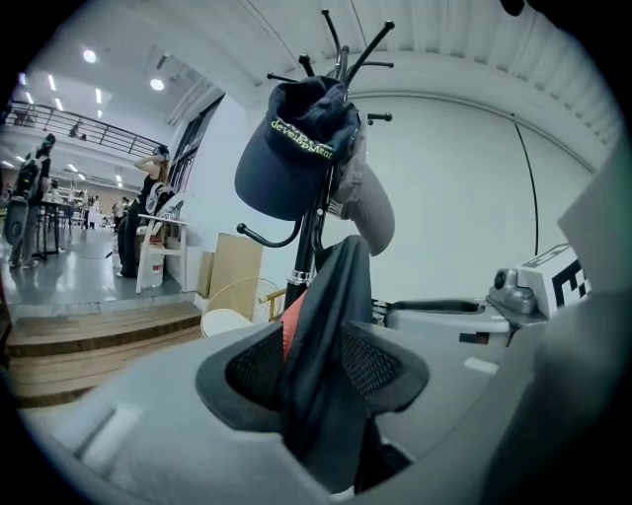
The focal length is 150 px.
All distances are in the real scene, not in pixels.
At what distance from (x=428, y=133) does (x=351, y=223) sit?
0.97 m

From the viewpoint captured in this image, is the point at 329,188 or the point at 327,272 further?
the point at 329,188

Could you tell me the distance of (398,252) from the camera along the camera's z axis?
896 mm

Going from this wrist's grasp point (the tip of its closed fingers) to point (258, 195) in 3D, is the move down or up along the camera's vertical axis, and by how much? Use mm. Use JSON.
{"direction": "up", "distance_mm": 122}

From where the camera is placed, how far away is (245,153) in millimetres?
173

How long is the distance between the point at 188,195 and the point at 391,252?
9.073 feet

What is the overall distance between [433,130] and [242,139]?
1872 millimetres

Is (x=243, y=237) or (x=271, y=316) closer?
(x=271, y=316)

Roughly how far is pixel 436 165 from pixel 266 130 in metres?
1.21

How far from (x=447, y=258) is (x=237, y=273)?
5.122 feet

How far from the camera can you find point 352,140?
0.671 ft

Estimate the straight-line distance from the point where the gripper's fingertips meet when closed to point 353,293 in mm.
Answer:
38

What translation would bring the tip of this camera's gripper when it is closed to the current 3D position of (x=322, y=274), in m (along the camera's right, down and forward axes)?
(-0.002, -0.030, 0.030)

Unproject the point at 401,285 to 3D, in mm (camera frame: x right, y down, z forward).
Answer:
(555, 231, 874)

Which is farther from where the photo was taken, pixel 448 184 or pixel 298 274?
pixel 448 184

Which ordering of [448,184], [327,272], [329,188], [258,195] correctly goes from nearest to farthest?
[327,272]
[258,195]
[329,188]
[448,184]

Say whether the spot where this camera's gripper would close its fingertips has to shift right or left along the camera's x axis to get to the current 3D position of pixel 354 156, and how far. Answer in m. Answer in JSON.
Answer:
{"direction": "right", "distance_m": 0.051}

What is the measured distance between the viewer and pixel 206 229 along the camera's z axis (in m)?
1.48

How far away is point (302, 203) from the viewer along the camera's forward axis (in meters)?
0.21

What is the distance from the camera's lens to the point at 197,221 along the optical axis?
1595 mm

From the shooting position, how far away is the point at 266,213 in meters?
0.18

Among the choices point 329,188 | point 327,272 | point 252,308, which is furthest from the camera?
point 252,308

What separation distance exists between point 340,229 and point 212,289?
4.358ft

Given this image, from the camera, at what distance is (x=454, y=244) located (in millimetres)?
744

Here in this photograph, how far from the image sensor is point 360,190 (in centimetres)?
21.0

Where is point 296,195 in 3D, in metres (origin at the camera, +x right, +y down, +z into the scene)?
(-0.025, -0.072, 0.191)

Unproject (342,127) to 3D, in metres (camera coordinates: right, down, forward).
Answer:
(0.041, -0.188, 0.189)
